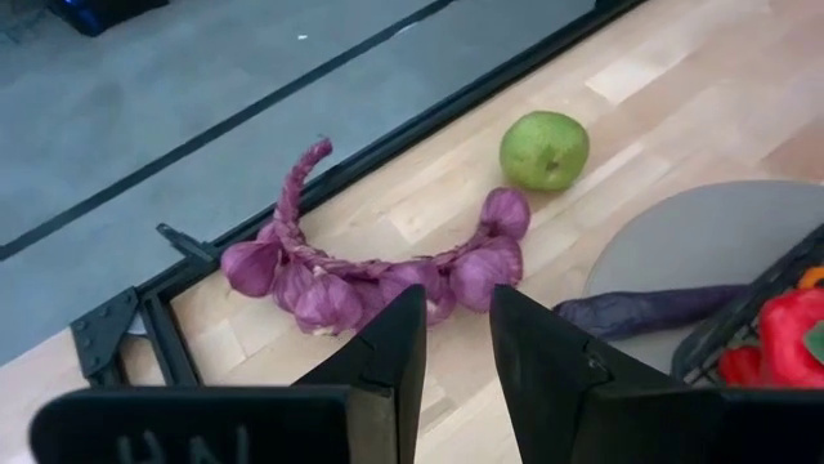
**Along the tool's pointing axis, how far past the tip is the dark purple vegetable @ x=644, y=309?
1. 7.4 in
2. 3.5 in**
1. 7.4 in

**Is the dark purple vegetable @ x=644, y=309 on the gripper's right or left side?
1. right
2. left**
1. right

